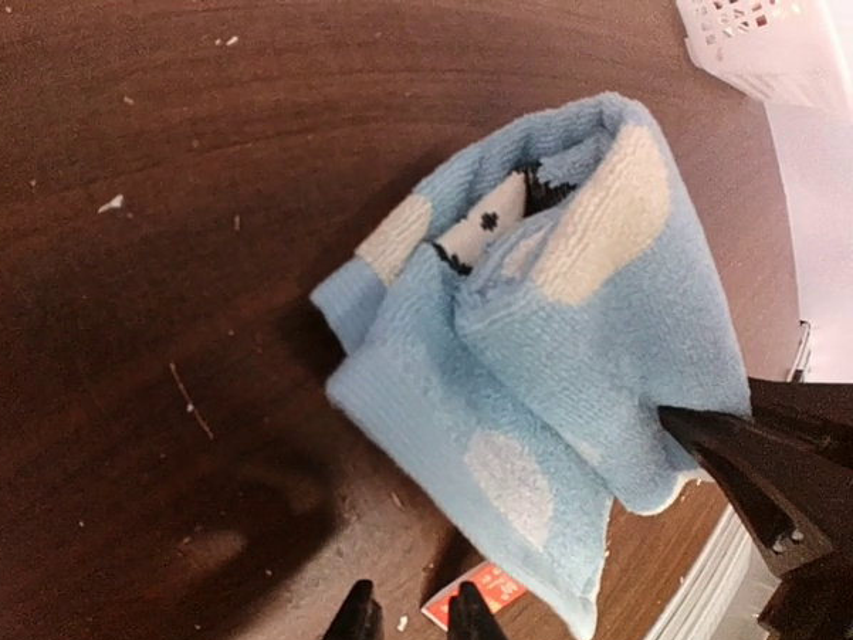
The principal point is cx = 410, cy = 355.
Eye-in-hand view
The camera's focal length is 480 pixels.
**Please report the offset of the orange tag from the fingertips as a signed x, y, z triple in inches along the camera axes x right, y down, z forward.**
(1.1, 1.0, 2.1)

